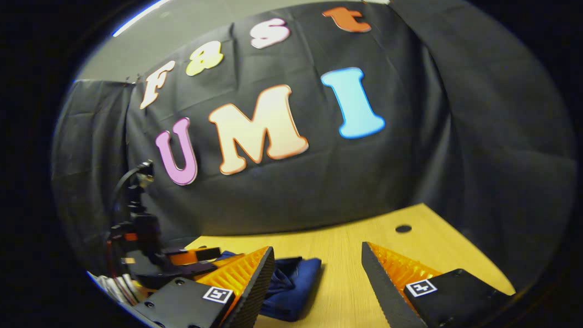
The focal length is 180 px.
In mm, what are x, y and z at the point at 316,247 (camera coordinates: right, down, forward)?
(75, 309, 513)

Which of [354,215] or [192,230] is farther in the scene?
[192,230]

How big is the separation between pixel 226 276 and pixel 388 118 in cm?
65.7

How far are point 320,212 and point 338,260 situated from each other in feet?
0.833

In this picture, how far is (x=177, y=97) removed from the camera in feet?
2.337

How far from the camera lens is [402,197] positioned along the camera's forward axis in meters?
0.570

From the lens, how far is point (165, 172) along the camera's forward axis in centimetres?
75.8

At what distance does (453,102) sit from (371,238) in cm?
69.1

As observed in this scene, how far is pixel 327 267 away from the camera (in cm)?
38.9

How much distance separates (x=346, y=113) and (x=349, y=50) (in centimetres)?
33.6

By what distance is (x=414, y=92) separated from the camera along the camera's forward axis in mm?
510

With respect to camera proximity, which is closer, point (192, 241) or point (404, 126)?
point (404, 126)

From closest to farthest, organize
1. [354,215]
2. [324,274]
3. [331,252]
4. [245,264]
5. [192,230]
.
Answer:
[245,264] → [324,274] → [331,252] → [354,215] → [192,230]

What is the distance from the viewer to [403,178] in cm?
55.9

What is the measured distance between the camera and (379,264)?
0.092 m

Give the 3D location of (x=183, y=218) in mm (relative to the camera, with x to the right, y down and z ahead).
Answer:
(-597, 316, 784)

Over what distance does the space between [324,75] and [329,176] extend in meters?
0.438

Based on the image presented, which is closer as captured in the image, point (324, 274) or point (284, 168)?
point (324, 274)

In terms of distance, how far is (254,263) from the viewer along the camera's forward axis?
0.112m

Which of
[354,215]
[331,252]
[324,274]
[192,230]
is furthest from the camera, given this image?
[192,230]

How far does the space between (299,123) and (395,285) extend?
0.608 meters

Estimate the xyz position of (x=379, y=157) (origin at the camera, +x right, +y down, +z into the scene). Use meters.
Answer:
(0.307, -0.027, 0.563)

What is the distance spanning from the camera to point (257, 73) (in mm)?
644
